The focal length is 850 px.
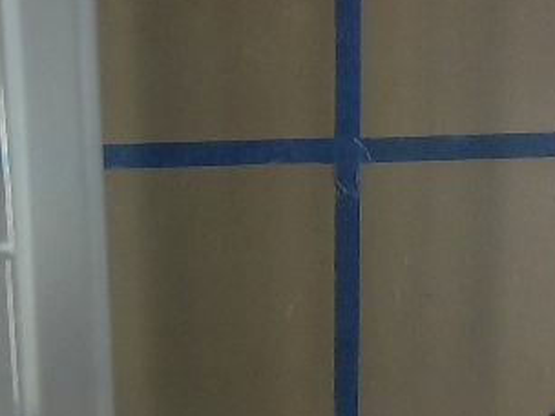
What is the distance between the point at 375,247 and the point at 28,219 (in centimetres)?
19.4

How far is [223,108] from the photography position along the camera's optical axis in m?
0.322

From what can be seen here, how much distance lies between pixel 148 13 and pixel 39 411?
7.23 inches

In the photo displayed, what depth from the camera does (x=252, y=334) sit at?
34.7 cm

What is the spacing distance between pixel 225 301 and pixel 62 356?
17.9 centimetres

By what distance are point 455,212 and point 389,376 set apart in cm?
7.3

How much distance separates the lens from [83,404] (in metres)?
0.168

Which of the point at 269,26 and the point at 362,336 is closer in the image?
the point at 269,26

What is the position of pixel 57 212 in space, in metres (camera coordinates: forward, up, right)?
(0.170, -0.001, -0.044)

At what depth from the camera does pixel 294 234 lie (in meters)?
0.338

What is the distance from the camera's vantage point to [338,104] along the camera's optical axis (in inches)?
12.83

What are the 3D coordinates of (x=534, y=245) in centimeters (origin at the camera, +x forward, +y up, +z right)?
(34.8, -1.4, 10.2)

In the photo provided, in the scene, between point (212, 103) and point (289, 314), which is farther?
point (289, 314)

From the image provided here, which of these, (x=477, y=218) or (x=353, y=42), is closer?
(x=353, y=42)

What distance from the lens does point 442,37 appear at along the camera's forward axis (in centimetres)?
32.3

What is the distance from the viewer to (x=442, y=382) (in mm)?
360

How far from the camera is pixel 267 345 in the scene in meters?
0.349

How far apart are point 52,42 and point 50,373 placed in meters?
0.079

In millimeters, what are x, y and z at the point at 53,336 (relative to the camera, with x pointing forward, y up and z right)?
(165, -25, -43)

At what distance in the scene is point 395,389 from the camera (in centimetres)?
35.9

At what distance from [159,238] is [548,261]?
0.510ft
